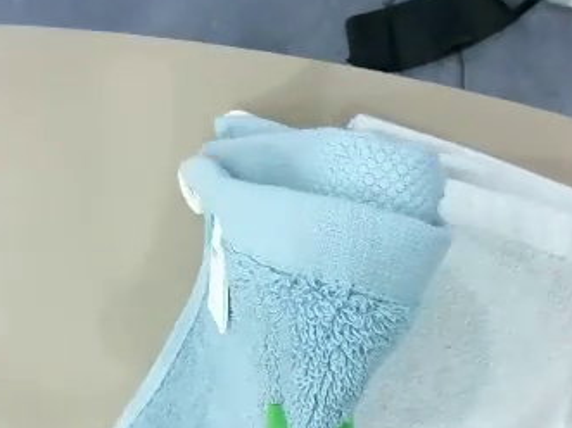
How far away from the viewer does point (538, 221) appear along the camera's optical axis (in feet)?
0.806

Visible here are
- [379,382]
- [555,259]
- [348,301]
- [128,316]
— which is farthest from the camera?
[128,316]

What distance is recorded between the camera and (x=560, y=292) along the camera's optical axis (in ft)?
0.802

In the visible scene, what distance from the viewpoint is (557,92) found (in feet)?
3.497

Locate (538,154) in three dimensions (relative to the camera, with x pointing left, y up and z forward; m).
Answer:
(-0.111, 0.028, 0.262)

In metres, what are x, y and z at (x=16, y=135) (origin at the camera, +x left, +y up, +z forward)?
(0.148, 0.046, 0.322)

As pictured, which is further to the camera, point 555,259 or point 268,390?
point 555,259

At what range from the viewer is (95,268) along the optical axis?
324 mm

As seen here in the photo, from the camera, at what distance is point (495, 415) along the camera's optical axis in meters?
0.257

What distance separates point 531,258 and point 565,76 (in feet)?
3.109

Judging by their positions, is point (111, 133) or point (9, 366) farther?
point (9, 366)

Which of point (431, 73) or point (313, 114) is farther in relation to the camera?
point (431, 73)

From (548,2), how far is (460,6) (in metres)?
0.166

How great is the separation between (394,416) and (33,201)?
0.725 feet

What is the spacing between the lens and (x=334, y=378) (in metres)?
0.132

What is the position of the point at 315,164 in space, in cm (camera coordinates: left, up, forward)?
(-0.7, 1.2, 15.2)

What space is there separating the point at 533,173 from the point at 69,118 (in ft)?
0.751

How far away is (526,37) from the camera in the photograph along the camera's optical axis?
3.482ft

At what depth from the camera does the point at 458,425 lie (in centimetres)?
26.3

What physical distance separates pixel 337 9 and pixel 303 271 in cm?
107.7

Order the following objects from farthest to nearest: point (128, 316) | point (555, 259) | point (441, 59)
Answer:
point (441, 59) > point (128, 316) > point (555, 259)

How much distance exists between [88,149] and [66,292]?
82 millimetres

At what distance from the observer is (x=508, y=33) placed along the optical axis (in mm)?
1068
